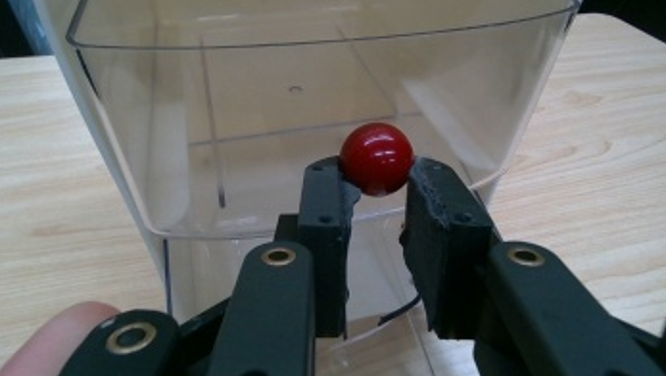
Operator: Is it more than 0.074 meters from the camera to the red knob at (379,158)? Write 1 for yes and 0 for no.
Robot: 1
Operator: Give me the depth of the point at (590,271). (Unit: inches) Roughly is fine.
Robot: 10 inches
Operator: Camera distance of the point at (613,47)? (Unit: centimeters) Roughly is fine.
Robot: 48 centimeters
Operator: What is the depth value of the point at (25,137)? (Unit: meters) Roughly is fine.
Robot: 0.32 meters
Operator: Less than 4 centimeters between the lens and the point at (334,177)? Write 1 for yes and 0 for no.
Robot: 0
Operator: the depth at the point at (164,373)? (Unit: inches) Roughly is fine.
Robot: 2 inches
